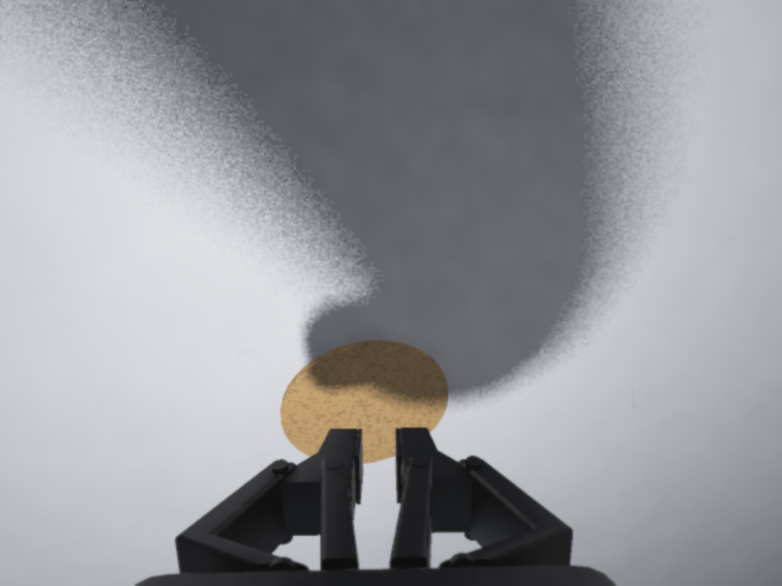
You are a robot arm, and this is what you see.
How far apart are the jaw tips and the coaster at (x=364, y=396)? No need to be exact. 4 inches
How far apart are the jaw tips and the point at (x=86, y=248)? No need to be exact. 6 inches
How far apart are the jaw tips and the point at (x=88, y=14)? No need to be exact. 7 inches
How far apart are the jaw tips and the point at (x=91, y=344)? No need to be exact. 6 inches
